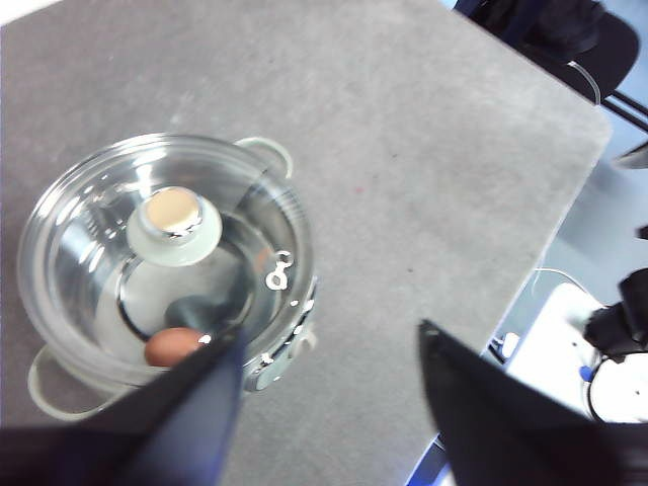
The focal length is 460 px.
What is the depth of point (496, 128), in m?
0.750
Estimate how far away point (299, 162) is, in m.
0.641
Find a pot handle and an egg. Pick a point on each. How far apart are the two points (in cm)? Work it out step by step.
Pot handle: at (248, 142), depth ≈ 49.0 cm
Egg: at (169, 344), depth ≈ 42.0 cm
Difference in the image plane ≈ 20.9 cm
Depth difference = 49.0 − 42.0 = 7.0 cm
Straight-line distance = √(difference in the image plane² + depth difference²) = √(20.9² + 7.0²) = 22.0 cm
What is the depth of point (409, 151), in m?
0.690
